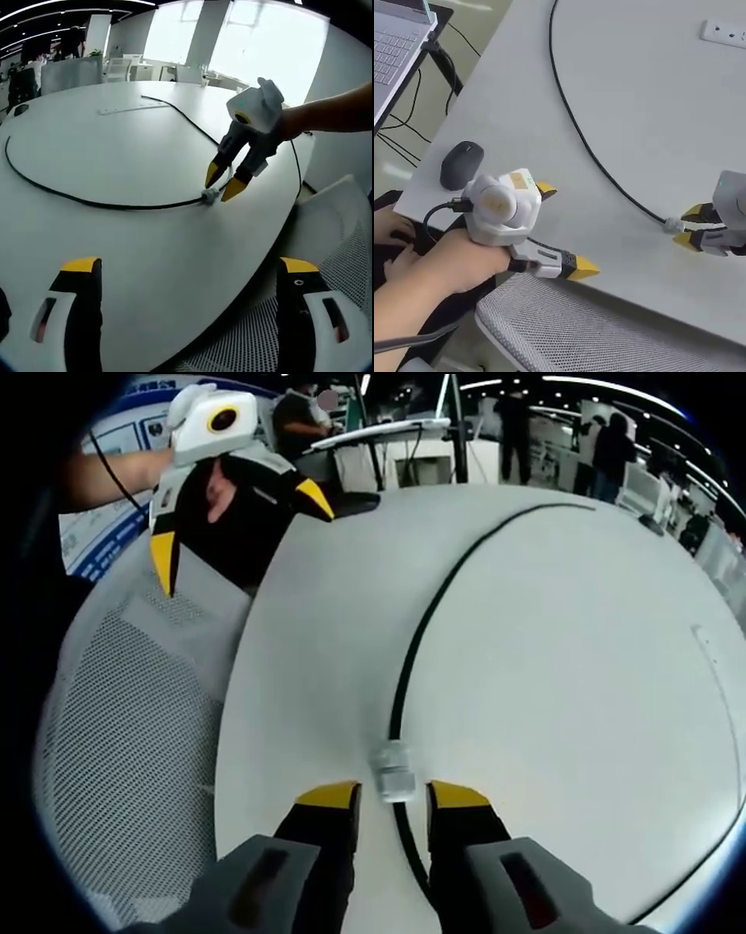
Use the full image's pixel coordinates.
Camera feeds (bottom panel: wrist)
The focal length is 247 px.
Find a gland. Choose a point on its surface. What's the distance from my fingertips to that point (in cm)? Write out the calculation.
Where the fingertips would meet: at (391, 777), depth ≈ 12.5 cm
Gland: at (391, 770), depth ≈ 11.4 cm
Ahead = object depth − fingertip depth = 11.4 − 12.5 = -1.1 cm
Right of the fingertips ≈ 0.0 cm
Down from the fingertips ≈ -0.9 cm
Total distance = √(ahead² + right² + down²) = √((-1.1)² + 0.0² + (-0.9)²) = 1.4 cm
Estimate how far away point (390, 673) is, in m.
0.169
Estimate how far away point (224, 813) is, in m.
0.125
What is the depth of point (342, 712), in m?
0.159
